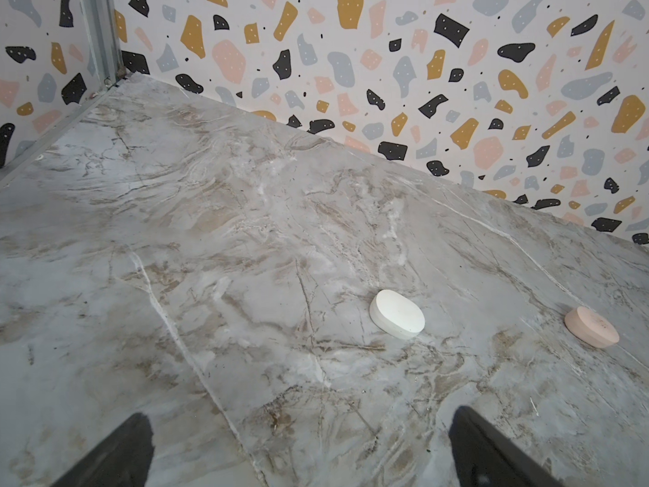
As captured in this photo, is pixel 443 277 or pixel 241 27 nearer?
pixel 443 277

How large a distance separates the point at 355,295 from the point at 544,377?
0.817 ft

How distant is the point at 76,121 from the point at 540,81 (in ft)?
2.321

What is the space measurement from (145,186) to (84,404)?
9.44 inches

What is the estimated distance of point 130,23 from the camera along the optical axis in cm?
48.9

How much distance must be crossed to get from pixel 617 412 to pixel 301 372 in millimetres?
396

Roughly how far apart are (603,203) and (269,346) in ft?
2.487

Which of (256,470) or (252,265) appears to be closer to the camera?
(256,470)

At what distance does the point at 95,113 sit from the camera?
416 millimetres

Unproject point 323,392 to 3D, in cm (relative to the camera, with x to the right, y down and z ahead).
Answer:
(-0.2, 13.2, 28.1)

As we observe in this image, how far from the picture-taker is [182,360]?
0.256 meters

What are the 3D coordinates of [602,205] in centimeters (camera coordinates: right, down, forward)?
(57.3, -7.1, 68.4)

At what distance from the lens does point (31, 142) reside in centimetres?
40.5

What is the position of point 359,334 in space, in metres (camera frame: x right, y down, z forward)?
(0.037, 0.095, 0.335)

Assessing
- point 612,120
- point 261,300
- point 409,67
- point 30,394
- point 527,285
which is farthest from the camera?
point 612,120

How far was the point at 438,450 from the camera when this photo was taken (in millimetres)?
284

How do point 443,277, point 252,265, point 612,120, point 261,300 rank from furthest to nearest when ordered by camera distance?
1. point 612,120
2. point 443,277
3. point 252,265
4. point 261,300

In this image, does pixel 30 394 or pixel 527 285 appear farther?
pixel 527 285

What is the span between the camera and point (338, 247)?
40.8cm

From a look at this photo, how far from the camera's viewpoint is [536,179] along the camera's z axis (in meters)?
0.651

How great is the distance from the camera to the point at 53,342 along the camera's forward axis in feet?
0.754

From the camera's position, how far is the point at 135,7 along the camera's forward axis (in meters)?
0.473

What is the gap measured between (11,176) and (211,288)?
269 mm
